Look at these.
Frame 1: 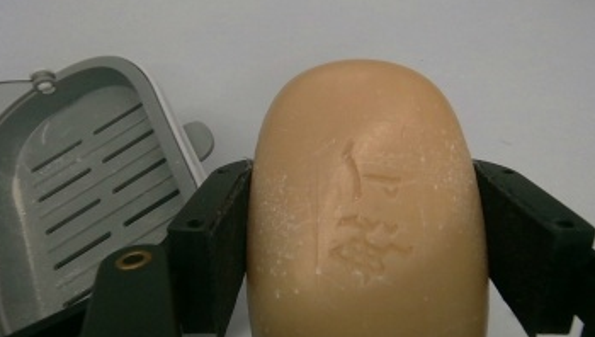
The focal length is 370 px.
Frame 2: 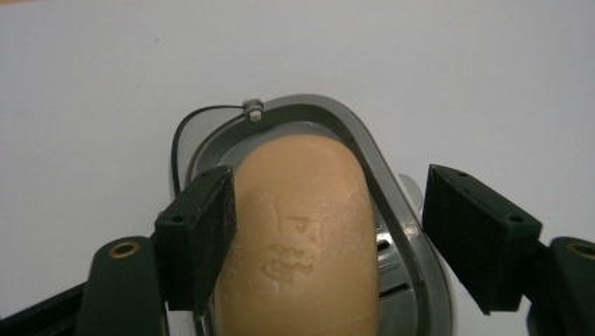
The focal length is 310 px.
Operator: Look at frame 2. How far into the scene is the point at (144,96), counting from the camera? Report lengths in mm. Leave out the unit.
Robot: 205
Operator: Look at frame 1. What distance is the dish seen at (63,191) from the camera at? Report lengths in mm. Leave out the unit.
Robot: 163
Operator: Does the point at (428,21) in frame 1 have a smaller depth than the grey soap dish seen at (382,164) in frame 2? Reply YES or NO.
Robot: NO.
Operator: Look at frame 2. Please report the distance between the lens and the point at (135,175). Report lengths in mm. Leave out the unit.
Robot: 174
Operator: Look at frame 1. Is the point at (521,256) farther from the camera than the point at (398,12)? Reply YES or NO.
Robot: NO.
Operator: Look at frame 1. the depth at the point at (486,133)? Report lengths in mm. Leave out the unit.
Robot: 208
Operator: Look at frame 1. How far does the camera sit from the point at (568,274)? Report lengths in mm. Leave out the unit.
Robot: 63
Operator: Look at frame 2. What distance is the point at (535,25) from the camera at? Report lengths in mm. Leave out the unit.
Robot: 276
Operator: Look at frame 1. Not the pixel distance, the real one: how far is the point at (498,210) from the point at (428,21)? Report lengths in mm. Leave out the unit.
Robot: 214
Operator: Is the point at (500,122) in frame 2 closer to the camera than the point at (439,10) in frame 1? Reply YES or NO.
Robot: YES.
